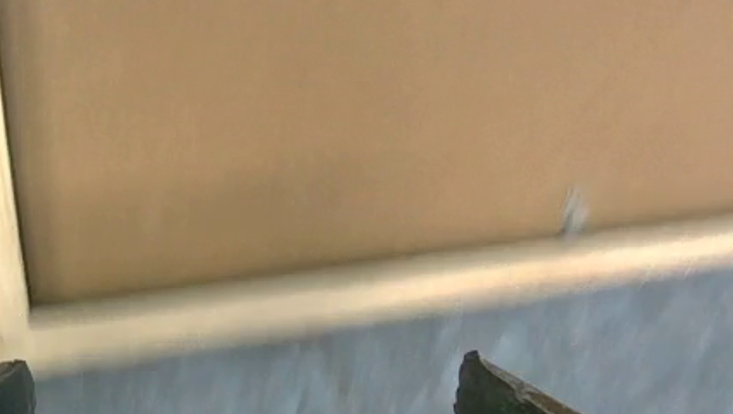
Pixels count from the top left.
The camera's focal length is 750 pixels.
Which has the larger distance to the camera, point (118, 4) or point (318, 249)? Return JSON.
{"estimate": "point (318, 249)"}
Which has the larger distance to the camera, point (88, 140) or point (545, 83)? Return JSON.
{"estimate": "point (545, 83)"}
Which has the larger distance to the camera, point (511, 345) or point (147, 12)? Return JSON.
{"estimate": "point (511, 345)"}
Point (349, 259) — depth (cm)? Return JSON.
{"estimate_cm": 24.6}
